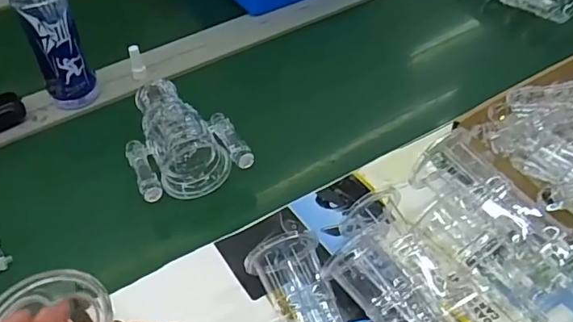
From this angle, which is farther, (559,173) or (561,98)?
(561,98)

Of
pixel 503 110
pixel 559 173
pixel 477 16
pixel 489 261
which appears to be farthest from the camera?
pixel 477 16

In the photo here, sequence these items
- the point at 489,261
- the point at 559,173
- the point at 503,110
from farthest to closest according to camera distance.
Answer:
the point at 503,110 > the point at 559,173 > the point at 489,261

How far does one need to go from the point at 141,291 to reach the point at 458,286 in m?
0.308

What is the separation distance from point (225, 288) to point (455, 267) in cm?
22.5

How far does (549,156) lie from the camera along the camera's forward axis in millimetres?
531

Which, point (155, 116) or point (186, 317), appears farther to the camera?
point (155, 116)

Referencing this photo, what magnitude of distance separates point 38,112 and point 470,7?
743 mm

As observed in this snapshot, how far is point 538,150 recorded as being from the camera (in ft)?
1.764

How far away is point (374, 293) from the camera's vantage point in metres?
0.440

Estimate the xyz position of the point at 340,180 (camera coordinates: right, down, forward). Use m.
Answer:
(0.060, 0.023, 0.586)

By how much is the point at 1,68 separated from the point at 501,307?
0.926 meters

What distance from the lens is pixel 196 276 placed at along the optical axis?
507mm

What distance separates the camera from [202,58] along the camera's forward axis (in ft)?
2.602

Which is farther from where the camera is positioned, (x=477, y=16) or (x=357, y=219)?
(x=477, y=16)

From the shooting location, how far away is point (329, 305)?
1.453ft

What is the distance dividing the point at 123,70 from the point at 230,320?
0.423 m

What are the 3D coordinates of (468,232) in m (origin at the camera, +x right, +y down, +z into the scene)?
(0.168, 0.067, 0.485)

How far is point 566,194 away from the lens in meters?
0.517

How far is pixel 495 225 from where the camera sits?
468mm

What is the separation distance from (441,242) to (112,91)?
48.8cm

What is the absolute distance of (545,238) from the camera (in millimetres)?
448

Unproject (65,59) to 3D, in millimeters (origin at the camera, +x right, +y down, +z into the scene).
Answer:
(-287, -132, 641)
